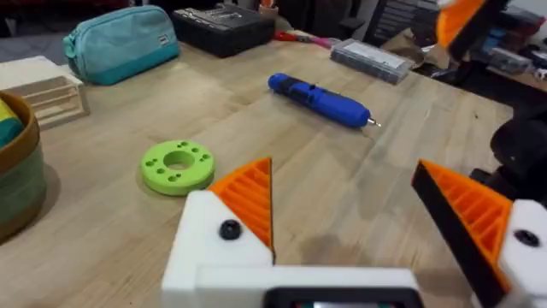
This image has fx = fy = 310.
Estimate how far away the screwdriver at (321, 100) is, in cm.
55.5
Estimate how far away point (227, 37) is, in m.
0.69
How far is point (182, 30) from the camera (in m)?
0.73
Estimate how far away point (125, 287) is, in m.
0.28
